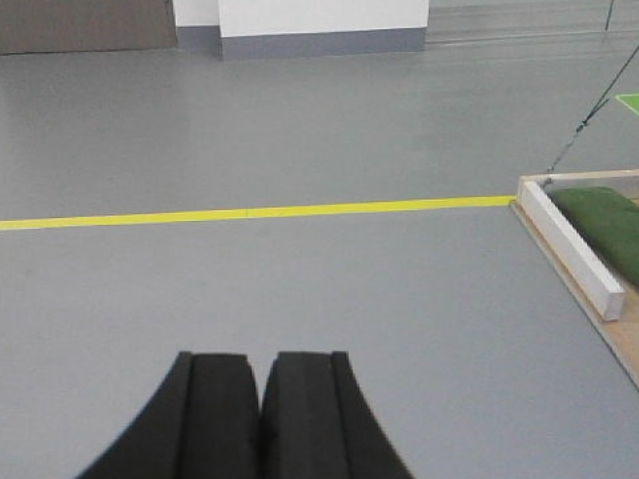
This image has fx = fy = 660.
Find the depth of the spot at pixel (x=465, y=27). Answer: 3.28 m
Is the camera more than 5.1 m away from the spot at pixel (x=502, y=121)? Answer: no
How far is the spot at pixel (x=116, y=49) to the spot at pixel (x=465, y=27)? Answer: 1.73 m
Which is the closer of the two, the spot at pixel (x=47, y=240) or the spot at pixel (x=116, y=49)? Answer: the spot at pixel (x=47, y=240)
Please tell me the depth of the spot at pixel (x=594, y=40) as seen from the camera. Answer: 3.20 m
